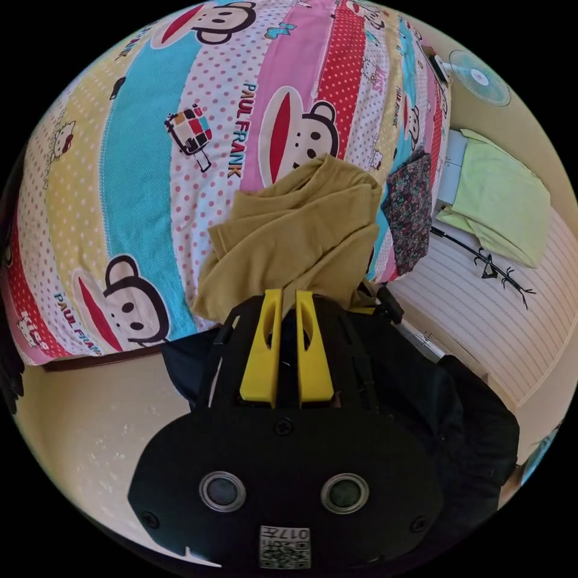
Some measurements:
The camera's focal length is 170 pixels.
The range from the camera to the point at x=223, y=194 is 6 in.
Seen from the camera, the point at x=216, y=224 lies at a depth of 7 in.
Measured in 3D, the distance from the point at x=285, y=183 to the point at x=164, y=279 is 7 in.
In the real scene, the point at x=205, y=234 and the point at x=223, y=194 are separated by 2 in, point to point.
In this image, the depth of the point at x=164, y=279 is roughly 6 in.
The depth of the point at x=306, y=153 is 7 in.
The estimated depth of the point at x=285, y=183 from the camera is 7 in.
